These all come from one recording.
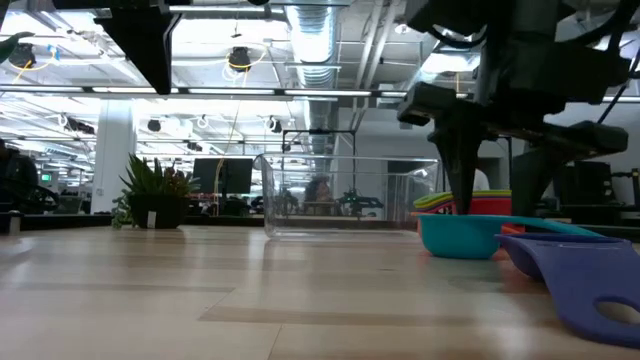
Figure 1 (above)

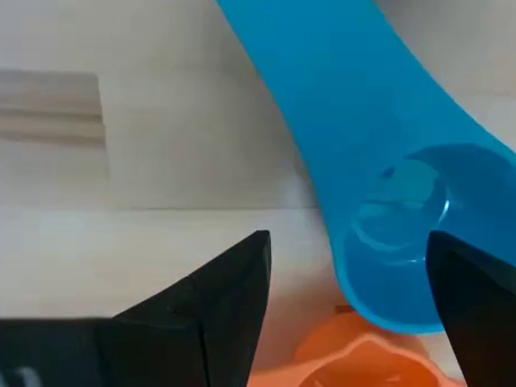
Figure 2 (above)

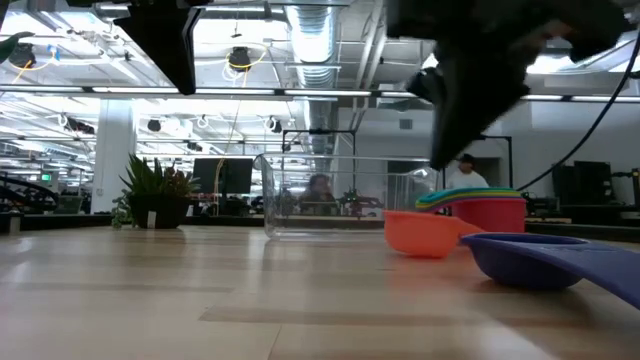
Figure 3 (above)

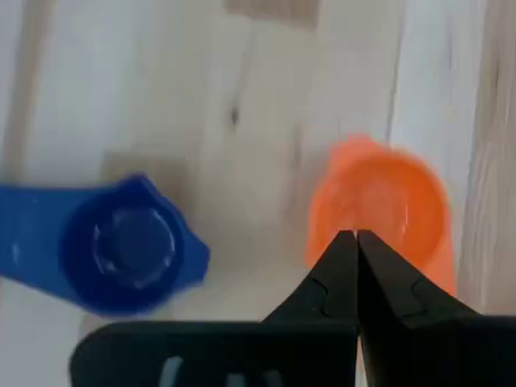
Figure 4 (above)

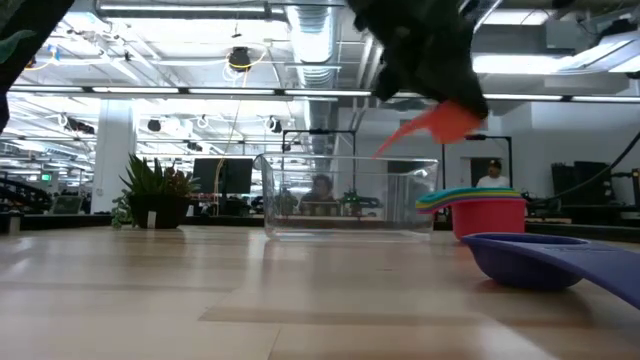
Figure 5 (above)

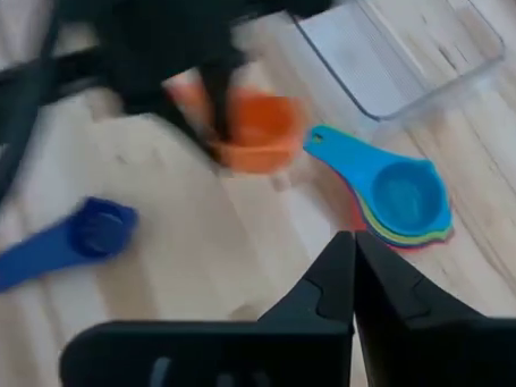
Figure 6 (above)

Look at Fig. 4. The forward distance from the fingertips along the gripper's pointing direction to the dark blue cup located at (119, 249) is 0.045 meters.
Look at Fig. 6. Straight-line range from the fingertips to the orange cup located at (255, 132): 0.148 meters.
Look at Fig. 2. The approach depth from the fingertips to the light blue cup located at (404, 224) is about 0.033 meters.
